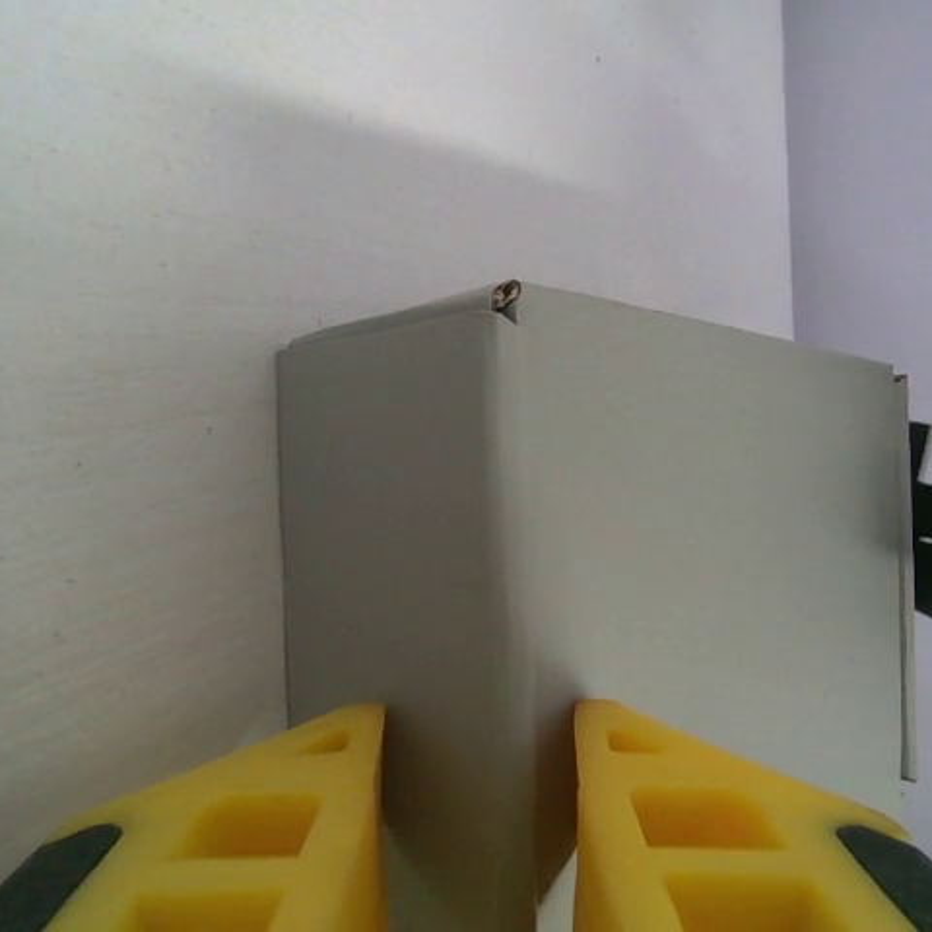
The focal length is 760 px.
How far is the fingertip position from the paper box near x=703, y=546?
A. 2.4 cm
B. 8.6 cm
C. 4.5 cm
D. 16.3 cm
C.
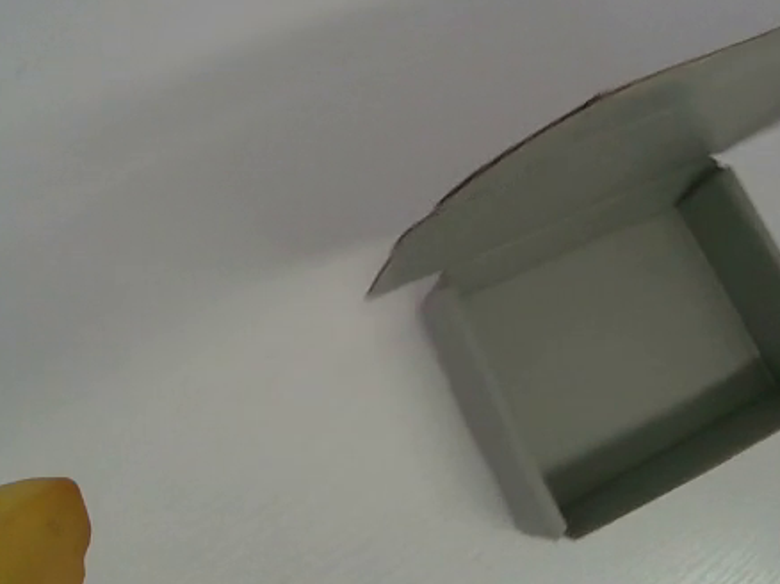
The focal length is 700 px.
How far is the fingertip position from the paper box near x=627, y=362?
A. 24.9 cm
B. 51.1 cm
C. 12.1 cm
A.
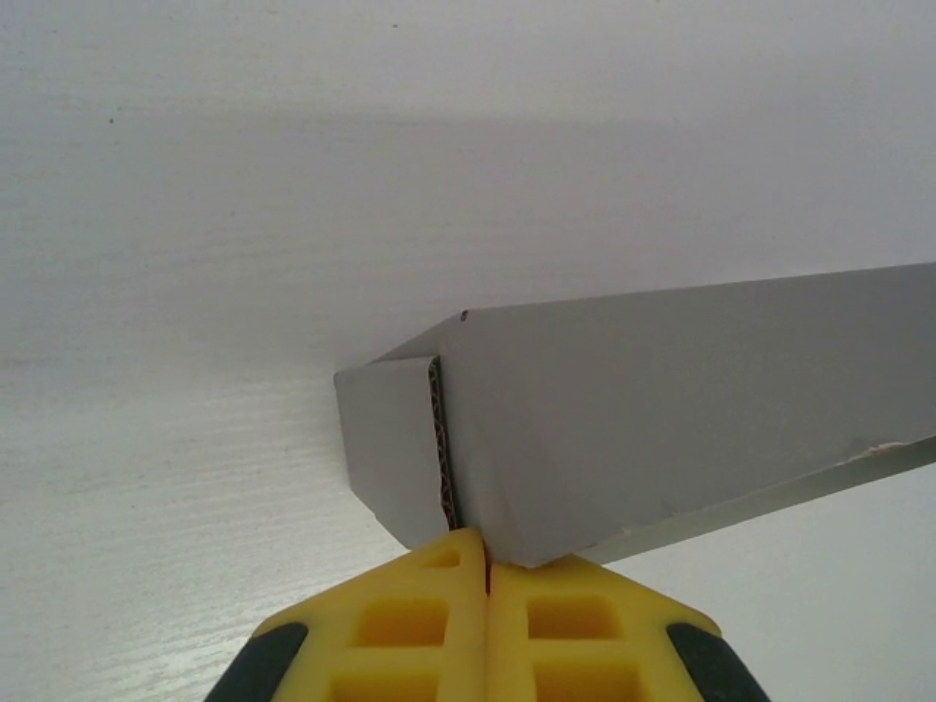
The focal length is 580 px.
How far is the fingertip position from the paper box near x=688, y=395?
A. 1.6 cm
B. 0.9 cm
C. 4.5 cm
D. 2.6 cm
C.
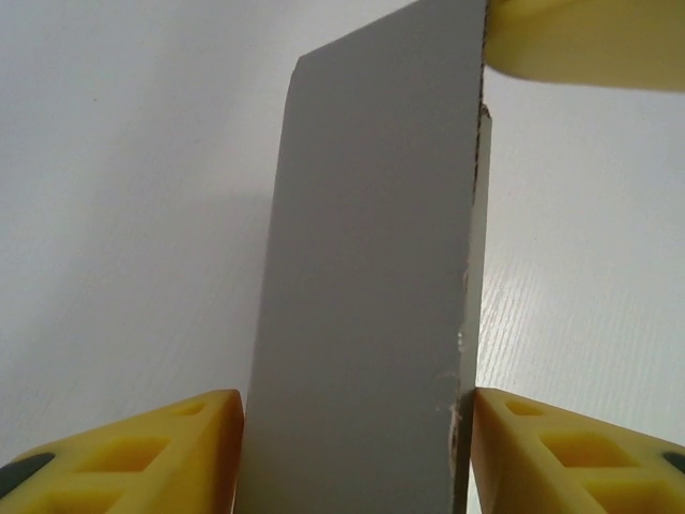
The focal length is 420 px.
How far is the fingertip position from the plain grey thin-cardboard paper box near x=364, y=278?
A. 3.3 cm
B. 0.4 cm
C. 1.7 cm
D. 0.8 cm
A.
